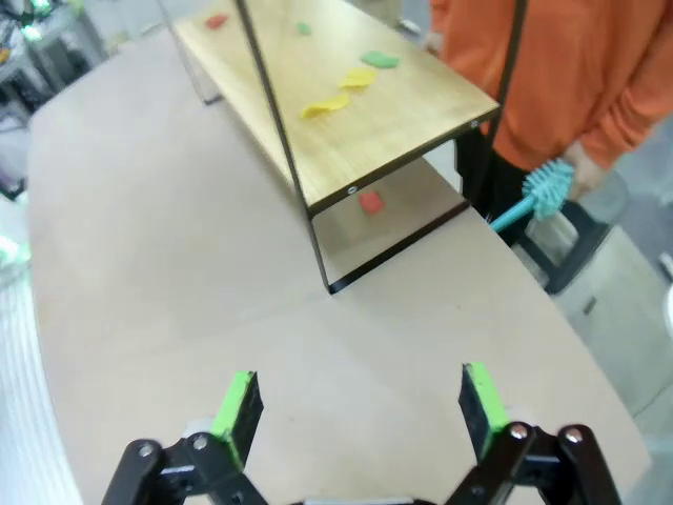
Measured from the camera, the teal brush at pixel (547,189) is 575 millimetres away.
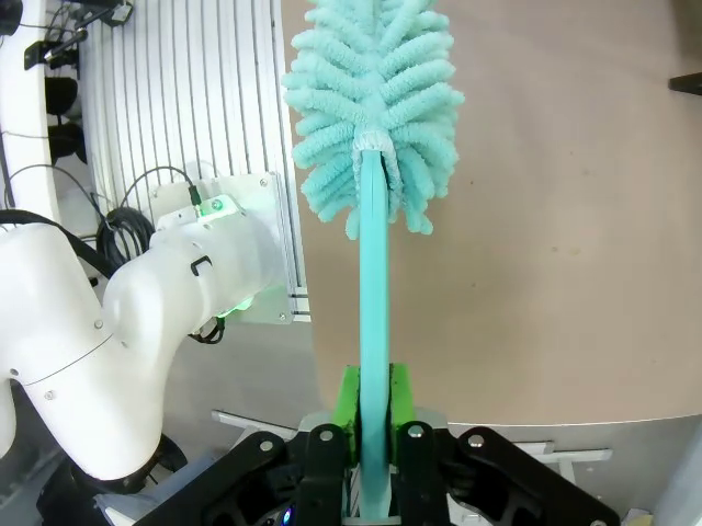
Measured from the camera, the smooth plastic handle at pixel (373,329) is 123 millimetres away.
